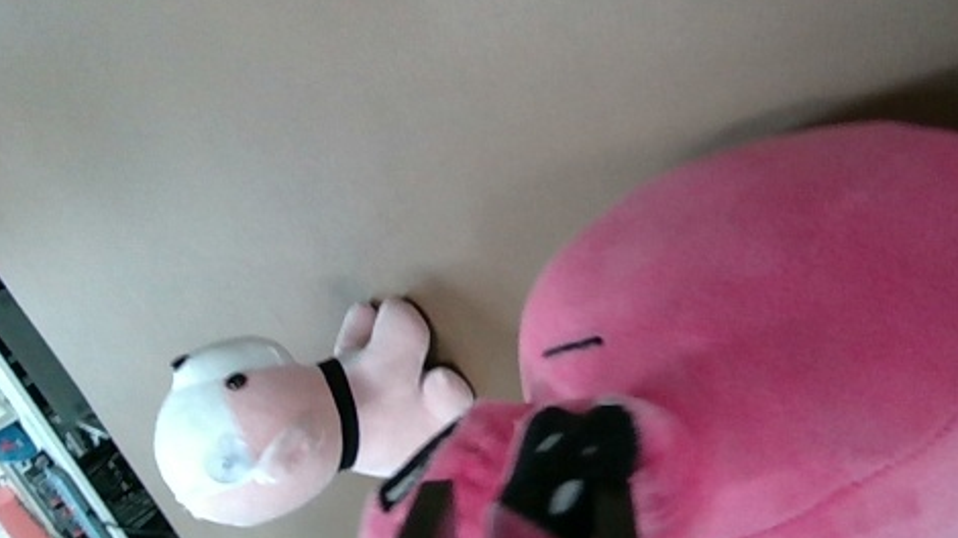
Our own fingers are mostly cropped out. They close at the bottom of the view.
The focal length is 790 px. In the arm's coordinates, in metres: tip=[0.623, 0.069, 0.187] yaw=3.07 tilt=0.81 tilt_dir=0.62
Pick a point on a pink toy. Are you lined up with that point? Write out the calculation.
Pink toy: pixel (850, 335)
Going straight down, the gripper lands at: (521, 522)
Error right in the image ≈ 0.037 m
Error up in the image ≈ 0.021 m
Image right, in the arm's axes = (cos(yaw), sin(yaw)) = (cos(3.07), sin(3.07)) = (-0.997, 0.072)
Image up, in the arm's axes = (-sin(yaw), cos(yaw)) = (-0.072, -0.997)
Move = error right * image right + error up * image up = 0.037 * (-0.997, 0.072) + 0.021 * (-0.072, -0.997) = (-0.038, -0.018) m
Target = tip + move = (0.623, 0.069) + (-0.038, -0.018) = (0.585, 0.051) m
Length of the move = sqrt((-0.038)^2 + (-0.018)^2) = 0.042 m
Lined up (within 0.02 m)? 0.042 >= 0.02, so no
